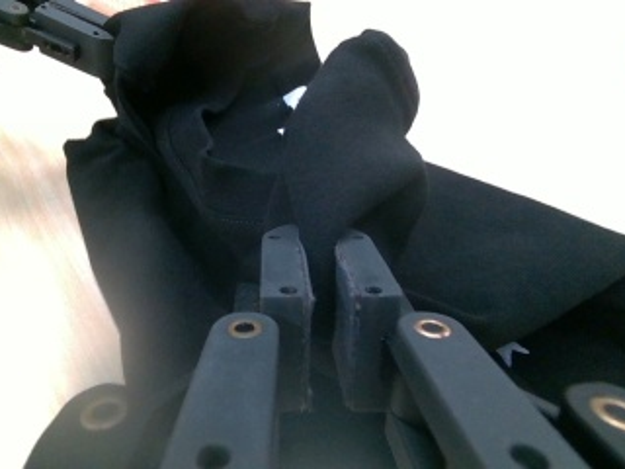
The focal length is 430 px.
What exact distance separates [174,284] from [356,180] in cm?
11.8

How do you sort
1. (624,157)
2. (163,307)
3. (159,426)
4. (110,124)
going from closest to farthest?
(159,426) < (163,307) < (624,157) < (110,124)

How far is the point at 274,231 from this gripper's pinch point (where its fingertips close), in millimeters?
13

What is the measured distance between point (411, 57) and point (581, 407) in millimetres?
321

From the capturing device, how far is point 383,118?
134 millimetres

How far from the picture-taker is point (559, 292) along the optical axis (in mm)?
165

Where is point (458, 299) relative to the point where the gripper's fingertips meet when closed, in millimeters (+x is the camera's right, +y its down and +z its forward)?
(60, 20, 65)

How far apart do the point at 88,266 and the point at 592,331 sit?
233mm

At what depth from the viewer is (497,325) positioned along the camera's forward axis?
16.8 cm

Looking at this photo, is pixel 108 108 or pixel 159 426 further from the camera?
pixel 108 108

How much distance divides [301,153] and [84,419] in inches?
3.90

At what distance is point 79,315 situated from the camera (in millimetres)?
198

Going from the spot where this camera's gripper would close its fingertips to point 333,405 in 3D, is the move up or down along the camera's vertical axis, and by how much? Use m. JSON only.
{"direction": "down", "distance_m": 0.055}

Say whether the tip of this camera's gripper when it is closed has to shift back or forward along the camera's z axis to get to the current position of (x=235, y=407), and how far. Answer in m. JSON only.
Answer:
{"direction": "back", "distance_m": 0.061}

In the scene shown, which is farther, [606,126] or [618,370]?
[606,126]

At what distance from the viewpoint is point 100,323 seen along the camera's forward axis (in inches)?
7.65

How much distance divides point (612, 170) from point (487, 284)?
0.120m

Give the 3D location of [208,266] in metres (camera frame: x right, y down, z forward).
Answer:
(-0.052, 0.016, 0.207)

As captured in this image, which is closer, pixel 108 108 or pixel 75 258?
pixel 75 258

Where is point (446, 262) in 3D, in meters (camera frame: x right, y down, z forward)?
(0.057, 0.012, 0.189)

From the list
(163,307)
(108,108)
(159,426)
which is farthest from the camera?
(108,108)

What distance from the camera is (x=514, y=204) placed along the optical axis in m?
0.195

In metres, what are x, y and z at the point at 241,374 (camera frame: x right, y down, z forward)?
(-0.010, 0.019, 0.057)

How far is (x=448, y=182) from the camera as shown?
20.9cm

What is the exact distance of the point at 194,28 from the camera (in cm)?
20.4

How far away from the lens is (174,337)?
179 millimetres

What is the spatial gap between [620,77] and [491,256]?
0.202m
